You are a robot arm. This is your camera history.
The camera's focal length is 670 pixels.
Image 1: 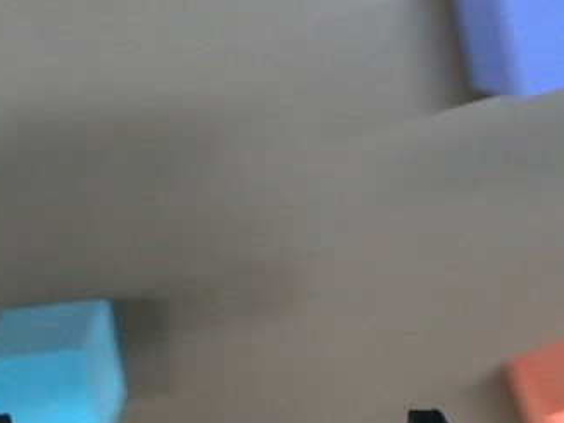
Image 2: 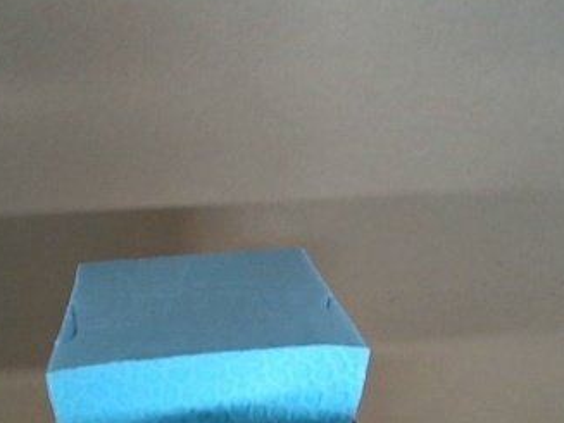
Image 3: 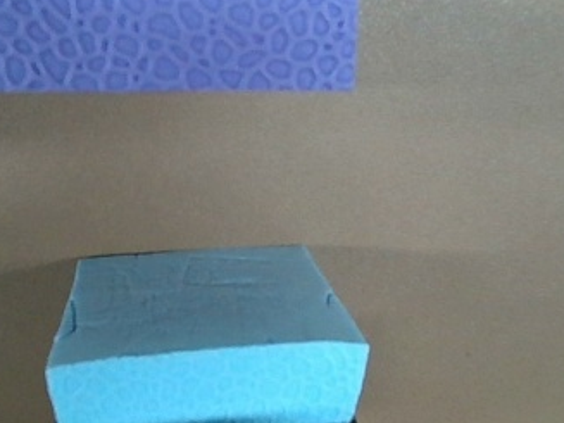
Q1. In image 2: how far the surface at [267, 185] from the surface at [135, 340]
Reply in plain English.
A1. My estimate is 4.5 inches.

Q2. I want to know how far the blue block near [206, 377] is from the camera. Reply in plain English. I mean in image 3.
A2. 4.7 inches, roughly.

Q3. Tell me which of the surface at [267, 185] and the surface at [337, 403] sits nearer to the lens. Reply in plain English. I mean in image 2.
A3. Should be the surface at [337, 403].

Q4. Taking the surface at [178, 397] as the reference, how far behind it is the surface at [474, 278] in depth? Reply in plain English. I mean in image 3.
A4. Looks like 2.7 inches.

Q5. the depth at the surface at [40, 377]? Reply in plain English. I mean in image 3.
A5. Depth: 7.1 inches.

